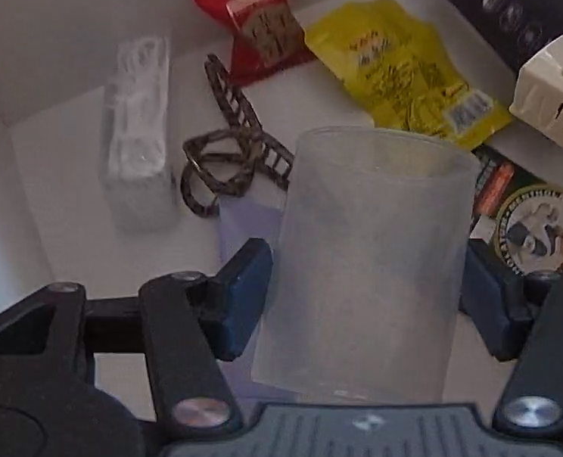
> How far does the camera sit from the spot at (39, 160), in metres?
0.272 metres
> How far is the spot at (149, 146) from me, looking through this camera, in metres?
0.224 metres
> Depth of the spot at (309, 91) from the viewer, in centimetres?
29.2 centimetres
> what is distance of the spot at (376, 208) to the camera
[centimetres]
13.3 centimetres
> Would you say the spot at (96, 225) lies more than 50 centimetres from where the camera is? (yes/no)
No
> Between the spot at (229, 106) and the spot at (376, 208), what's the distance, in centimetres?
16.0 centimetres
